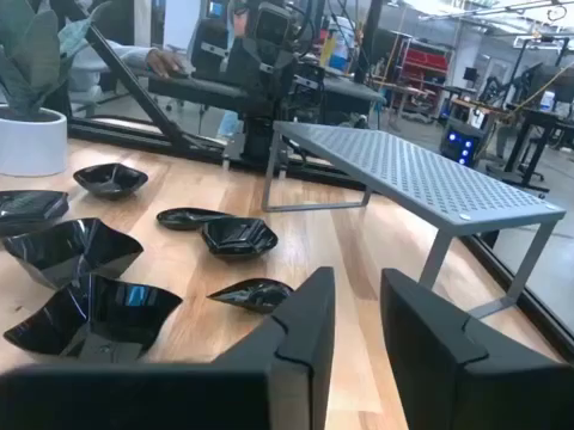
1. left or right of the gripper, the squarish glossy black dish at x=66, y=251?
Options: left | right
left
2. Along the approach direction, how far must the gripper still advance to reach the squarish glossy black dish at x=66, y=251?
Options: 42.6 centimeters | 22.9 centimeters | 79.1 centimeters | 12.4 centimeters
22.9 centimeters
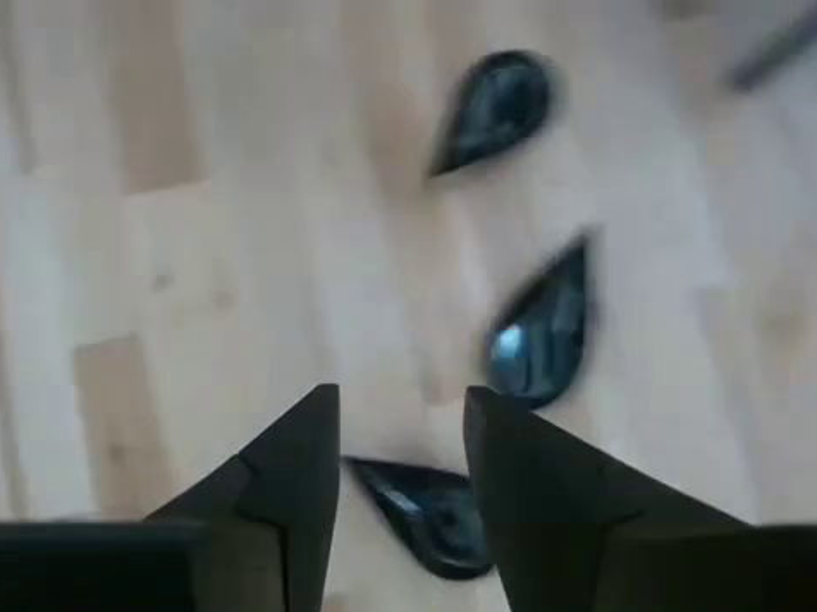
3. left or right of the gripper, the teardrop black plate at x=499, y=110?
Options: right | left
right
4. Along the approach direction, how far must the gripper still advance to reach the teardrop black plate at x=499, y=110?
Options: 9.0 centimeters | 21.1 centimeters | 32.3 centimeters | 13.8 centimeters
21.1 centimeters
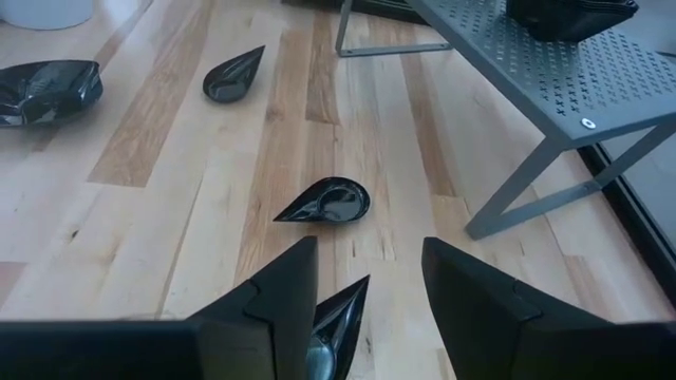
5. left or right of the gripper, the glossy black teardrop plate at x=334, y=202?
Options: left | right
left
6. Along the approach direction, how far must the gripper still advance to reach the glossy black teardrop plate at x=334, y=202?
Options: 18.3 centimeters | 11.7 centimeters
18.3 centimeters
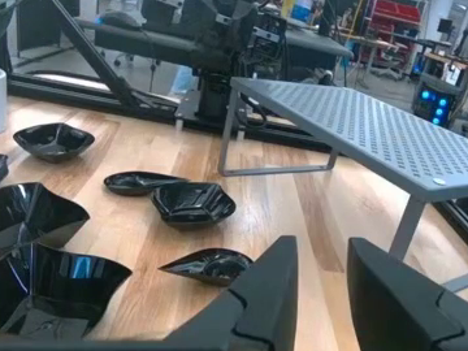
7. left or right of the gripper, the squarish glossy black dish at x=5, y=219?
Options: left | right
left
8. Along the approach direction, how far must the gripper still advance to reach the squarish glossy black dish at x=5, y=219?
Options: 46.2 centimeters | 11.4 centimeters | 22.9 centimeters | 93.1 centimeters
22.9 centimeters
